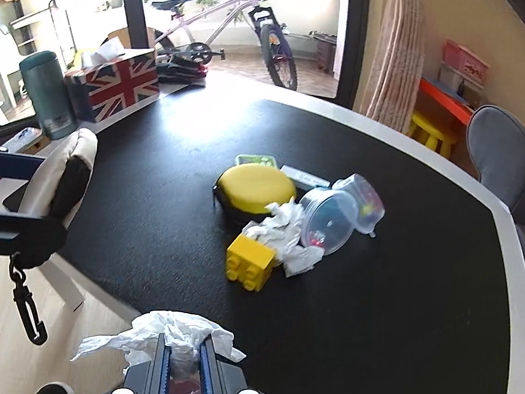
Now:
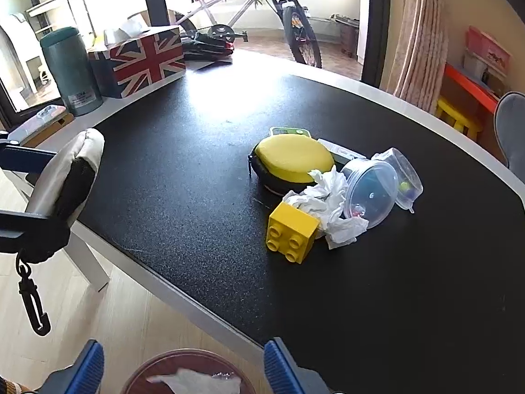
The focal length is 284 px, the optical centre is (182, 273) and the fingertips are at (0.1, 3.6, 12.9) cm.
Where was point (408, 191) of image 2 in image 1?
[369, 215]
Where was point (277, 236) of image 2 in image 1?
[235, 266]
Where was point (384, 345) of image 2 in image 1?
[341, 366]
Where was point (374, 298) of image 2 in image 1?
[331, 321]
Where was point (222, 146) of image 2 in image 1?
[188, 176]
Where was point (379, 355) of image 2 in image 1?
[336, 375]
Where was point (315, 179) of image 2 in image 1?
[273, 212]
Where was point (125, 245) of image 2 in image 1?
[94, 274]
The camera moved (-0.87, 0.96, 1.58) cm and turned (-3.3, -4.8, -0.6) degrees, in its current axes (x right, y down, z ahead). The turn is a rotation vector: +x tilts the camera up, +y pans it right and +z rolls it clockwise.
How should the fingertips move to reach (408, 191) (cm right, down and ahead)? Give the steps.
Match in image 1: (369, 215)
Lens distortion: too large to triangulate
Depth by eye: about 18.3 cm
Right of the camera: about 20.0 cm
Down from the camera: about -7.2 cm
From the fingertips = (right, down, depth) - fingertips = (20.0, -7.2, 18.3) - (0.1, 3.6, 12.9) = (19.9, -10.8, 5.4) cm
Would the fingertips close on that exact spot? no
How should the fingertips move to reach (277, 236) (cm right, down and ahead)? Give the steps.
Match in image 1: (235, 266)
Lens distortion: too large to triangulate
Depth by eye: about 18.4 cm
Right of the camera: about 6.5 cm
Down from the camera: about -2.5 cm
From the fingertips = (right, down, depth) - fingertips = (6.5, -2.5, 18.4) - (0.1, 3.6, 12.9) = (6.4, -6.1, 5.5) cm
Would the fingertips close on that exact spot? no
